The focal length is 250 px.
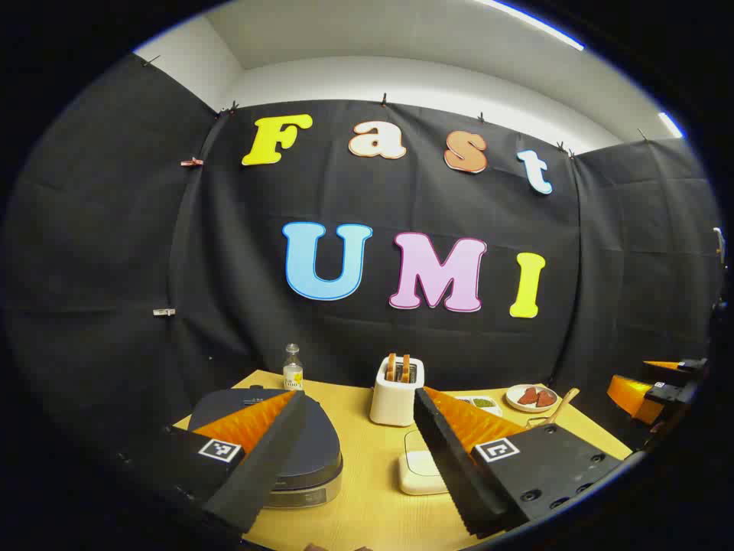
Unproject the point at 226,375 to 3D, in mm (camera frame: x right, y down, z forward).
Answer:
(-593, 476, 828)

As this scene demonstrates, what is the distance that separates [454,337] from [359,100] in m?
1.253

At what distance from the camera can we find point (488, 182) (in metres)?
0.822

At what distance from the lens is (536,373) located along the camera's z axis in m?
0.794

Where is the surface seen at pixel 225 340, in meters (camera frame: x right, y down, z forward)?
(-0.572, 0.295, 0.840)

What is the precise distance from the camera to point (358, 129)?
0.869m

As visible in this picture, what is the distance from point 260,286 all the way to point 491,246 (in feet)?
2.872

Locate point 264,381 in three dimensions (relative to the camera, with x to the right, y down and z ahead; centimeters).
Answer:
(-36.6, 42.7, 73.8)

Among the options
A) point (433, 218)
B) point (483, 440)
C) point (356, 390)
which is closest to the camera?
point (483, 440)

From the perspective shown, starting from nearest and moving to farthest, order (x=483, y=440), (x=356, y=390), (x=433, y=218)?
(x=483, y=440)
(x=356, y=390)
(x=433, y=218)

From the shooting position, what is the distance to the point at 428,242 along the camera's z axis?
843mm

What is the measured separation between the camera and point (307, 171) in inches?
34.57

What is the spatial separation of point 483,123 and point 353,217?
31.46 inches

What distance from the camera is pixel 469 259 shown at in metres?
0.831

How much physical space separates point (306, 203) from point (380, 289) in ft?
1.510

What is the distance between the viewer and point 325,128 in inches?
34.77

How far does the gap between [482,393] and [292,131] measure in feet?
4.719

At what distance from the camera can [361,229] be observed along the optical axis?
86.0 centimetres

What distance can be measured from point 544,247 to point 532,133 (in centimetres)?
65.6

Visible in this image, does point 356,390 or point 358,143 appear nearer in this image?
point 356,390

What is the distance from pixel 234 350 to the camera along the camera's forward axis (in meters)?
0.841

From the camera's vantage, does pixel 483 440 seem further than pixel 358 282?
No
